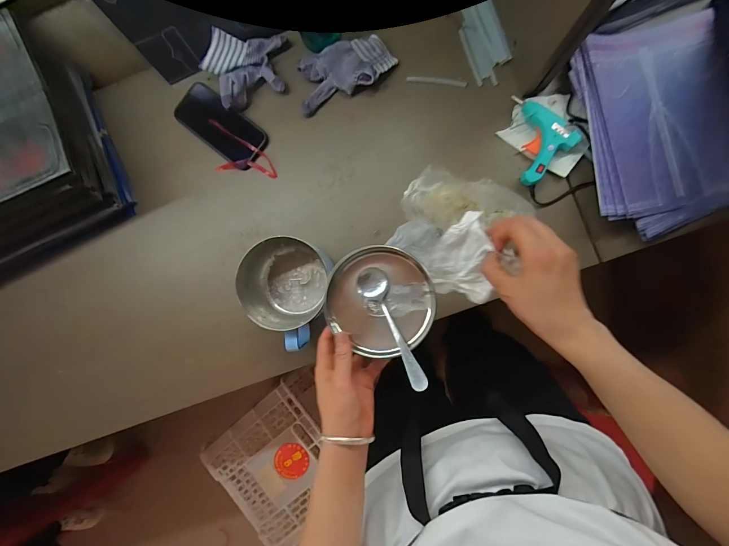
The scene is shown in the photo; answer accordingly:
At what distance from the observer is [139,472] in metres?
1.511

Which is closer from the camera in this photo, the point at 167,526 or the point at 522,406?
the point at 522,406

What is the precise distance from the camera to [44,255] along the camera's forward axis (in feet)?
2.047

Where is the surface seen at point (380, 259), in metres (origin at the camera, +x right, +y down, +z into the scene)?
(0.019, -0.017, 0.399)

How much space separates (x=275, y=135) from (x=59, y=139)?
0.305m

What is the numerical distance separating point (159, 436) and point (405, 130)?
5.756ft

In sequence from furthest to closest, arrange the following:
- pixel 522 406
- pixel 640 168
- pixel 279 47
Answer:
pixel 522 406, pixel 279 47, pixel 640 168

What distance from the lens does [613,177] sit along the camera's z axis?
18.93 inches

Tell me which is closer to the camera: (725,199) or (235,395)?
(725,199)

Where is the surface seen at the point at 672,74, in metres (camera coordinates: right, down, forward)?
(0.493, -0.317, 0.509)

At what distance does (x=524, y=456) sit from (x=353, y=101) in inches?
22.69

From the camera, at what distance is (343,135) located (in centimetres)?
56.1

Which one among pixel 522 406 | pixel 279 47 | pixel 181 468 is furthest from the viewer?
pixel 181 468

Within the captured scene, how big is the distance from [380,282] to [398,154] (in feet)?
0.873

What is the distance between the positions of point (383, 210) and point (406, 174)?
0.073m

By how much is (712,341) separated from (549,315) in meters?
1.152

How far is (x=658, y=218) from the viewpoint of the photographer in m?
0.489

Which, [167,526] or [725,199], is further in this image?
[167,526]

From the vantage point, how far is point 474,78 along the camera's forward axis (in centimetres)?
53.6

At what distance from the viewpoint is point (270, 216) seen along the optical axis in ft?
1.852

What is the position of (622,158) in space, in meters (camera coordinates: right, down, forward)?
(0.394, -0.175, 0.485)

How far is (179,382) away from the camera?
1.889 ft

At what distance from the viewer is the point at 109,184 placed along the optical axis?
54.6 cm
